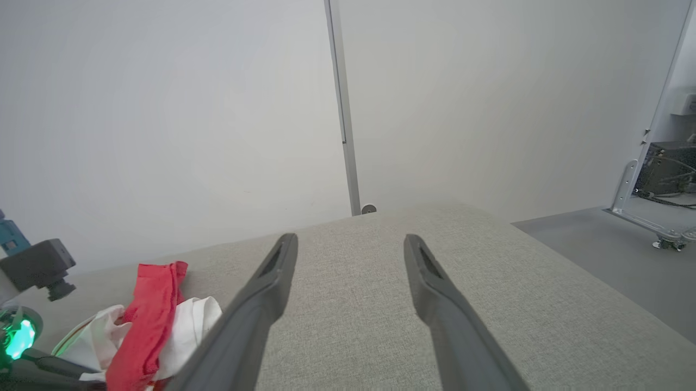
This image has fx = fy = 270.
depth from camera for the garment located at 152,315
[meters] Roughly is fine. 0.25 m.
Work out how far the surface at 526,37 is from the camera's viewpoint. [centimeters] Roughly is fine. 61 cm.
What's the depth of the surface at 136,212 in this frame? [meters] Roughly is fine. 0.58 m.
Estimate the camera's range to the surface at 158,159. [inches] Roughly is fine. 22 in.
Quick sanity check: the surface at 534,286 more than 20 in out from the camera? No.
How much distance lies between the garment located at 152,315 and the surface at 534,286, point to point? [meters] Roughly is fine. 0.38 m.
